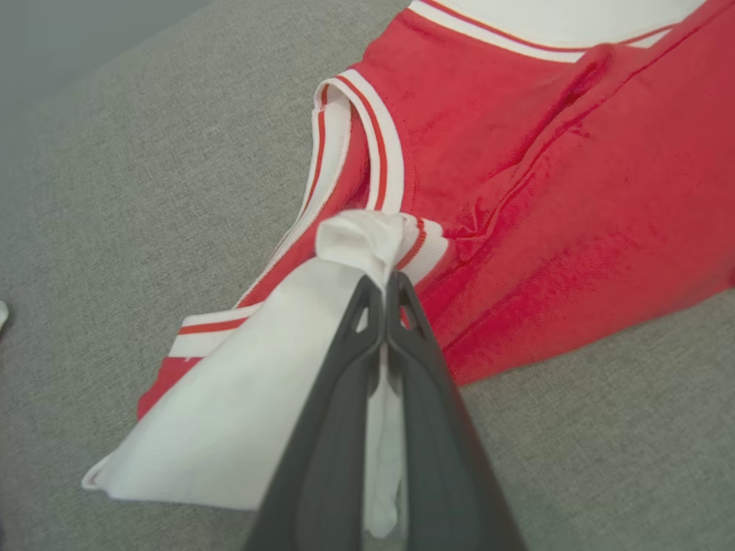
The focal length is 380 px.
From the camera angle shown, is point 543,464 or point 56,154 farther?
point 56,154

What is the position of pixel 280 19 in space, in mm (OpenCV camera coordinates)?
(-59, -174, 245)

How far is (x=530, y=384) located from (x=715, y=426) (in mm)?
77

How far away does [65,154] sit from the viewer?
23.5cm

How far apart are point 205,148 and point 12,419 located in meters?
0.173

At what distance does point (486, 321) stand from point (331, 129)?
0.414ft

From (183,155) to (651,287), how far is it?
0.785 feet

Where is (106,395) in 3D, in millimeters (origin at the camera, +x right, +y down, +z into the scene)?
(-127, 58, 180)

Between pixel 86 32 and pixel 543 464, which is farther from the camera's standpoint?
pixel 86 32

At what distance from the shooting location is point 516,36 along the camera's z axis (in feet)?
0.645

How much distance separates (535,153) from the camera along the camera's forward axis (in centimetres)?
15.0

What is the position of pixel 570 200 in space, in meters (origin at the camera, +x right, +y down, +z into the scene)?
(0.075, -0.028, 0.137)

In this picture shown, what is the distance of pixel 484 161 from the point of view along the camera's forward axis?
163 mm

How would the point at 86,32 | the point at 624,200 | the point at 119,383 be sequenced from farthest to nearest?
1. the point at 86,32
2. the point at 119,383
3. the point at 624,200

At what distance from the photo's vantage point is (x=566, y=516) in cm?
14.7

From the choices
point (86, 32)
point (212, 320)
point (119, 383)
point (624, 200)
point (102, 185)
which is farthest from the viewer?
point (86, 32)

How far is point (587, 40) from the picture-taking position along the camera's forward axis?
0.624 ft

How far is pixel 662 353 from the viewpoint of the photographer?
0.154 meters

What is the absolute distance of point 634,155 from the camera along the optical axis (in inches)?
5.34

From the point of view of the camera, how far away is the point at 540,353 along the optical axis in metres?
0.148

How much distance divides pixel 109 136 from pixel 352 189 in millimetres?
176

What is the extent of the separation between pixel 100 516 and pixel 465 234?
0.204 m
